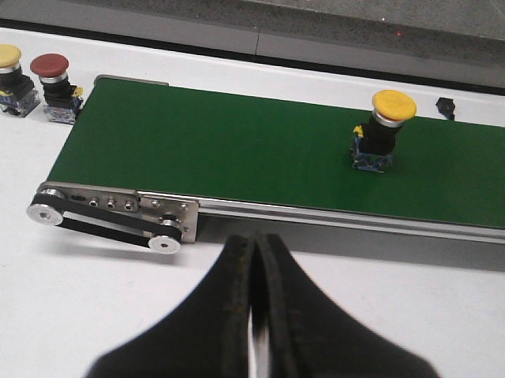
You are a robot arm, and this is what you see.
Mirror the photo across its vertical centre line. From the yellow button near [393, 105], which way is the red button near [50, 64] now, right or left?
right
Which vertical rule-of-thirds line is the yellow button near [393, 105] nearer to: right or left?
right
